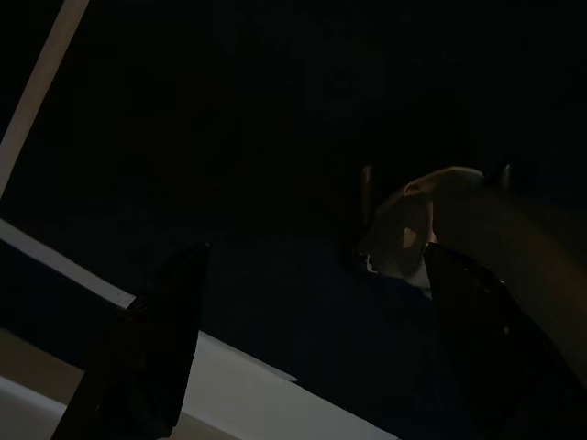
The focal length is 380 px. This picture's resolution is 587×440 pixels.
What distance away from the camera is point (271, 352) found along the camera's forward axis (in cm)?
71.7

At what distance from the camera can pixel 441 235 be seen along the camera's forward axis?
0.215 metres

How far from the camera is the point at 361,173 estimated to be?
64.0 cm

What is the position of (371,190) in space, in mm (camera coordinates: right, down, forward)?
(123, -46, 621)

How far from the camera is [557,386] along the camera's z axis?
0.209 ft

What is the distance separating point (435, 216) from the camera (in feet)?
0.762

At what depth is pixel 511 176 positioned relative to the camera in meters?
0.661

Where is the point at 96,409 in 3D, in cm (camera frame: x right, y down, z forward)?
(-3.3, 3.1, 6.1)

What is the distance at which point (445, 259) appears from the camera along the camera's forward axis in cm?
9.9

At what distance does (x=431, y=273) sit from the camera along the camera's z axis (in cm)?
10.9

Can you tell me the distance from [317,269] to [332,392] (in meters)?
0.275

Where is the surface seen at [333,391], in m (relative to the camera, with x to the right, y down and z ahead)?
(0.074, 0.354, 0.757)

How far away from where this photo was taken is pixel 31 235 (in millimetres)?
668
